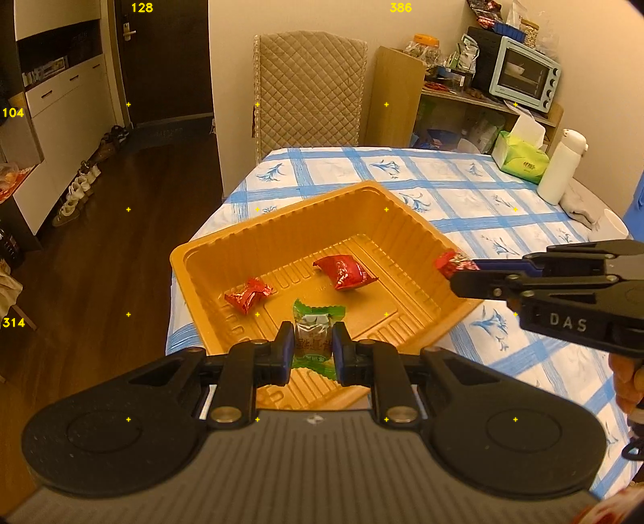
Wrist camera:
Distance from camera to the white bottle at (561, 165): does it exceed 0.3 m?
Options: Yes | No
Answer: Yes
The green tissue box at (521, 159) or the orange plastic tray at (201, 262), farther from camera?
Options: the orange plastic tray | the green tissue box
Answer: the green tissue box
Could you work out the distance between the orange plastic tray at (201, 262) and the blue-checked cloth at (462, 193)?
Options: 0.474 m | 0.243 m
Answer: 0.474 m
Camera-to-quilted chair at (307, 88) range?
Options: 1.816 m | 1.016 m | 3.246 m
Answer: 1.016 m
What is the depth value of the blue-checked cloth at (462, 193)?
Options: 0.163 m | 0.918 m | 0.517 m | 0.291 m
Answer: 0.517 m
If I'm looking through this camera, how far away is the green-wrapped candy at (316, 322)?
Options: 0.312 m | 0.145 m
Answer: 0.145 m
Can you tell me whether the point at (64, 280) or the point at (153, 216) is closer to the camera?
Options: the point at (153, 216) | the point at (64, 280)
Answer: the point at (64, 280)
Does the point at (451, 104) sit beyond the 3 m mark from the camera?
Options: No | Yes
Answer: No
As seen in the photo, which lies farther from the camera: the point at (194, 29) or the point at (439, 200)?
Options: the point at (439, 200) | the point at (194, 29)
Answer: the point at (194, 29)
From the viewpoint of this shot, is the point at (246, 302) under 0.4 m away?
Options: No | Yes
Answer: Yes
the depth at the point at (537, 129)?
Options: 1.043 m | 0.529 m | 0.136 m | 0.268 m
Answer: 0.529 m
